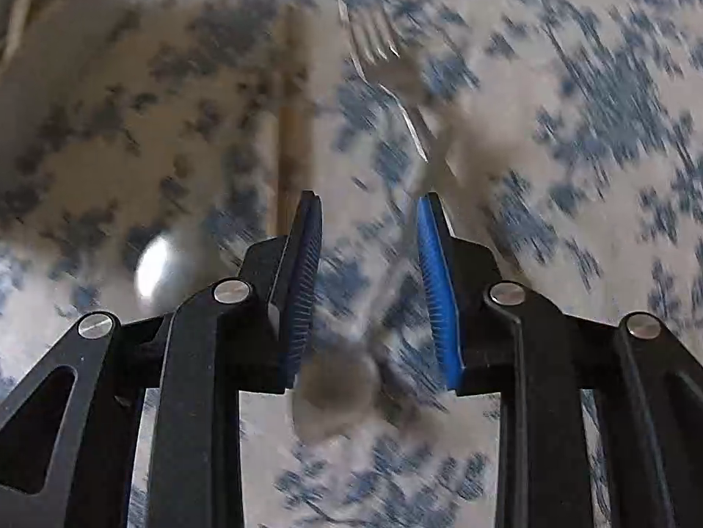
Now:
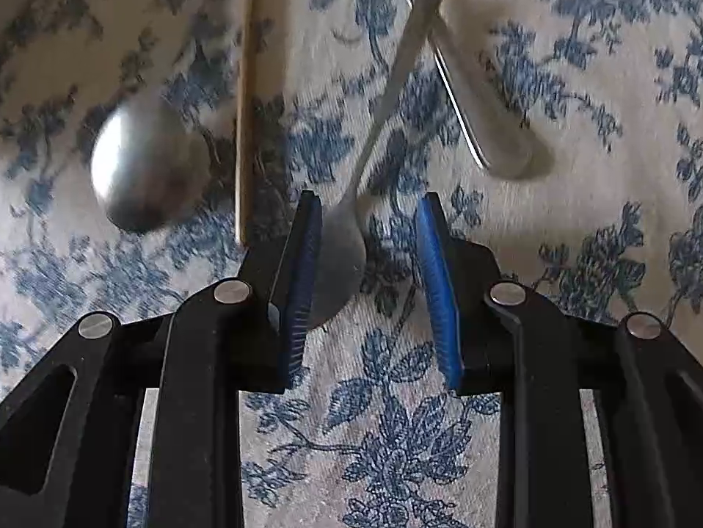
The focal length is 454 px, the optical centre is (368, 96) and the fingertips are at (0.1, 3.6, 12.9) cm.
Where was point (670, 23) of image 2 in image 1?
[658, 160]
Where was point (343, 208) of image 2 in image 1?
[360, 339]
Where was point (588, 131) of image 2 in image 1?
[573, 273]
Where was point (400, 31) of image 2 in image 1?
[411, 179]
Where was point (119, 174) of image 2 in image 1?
[163, 288]
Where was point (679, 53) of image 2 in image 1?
[662, 191]
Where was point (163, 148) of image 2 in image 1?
[203, 274]
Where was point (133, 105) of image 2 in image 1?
[176, 234]
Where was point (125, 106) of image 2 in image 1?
[168, 234]
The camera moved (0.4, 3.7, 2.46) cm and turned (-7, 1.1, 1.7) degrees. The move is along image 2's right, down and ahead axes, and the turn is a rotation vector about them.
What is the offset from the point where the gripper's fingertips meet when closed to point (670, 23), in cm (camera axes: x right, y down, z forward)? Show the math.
Match in image 1: (658, 160)
Lens distortion: too large to triangulate
Estimated depth ≈ 16.8 cm
Right of the camera ≈ 13.5 cm
Down from the camera ≈ -3.3 cm
Offset = (right, down, depth) − fingertips = (13.5, -3.3, 16.8) − (0.1, 3.6, 12.9) = (13.4, -6.9, 3.9) cm
Between the fingers? no
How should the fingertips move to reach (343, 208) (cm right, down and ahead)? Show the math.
Match in image 1: (360, 339)
Lens distortion: too large to triangulate
Estimated depth ≈ 14.0 cm
Right of the camera = (x − centre x) × depth ÷ focal length = (343 − 368) × 14.0 ÷ 454 = -0.8 cm
Down from the camera = (y − centre y) × depth ÷ focal length = (208 − 96) × 14.0 ÷ 454 = 3.5 cm
Offset = (right, down, depth) − fingertips = (-0.8, 3.5, 14.0) − (0.1, 3.6, 12.9) = (-0.9, -0.1, 1.1) cm
Between the fingers? maybe
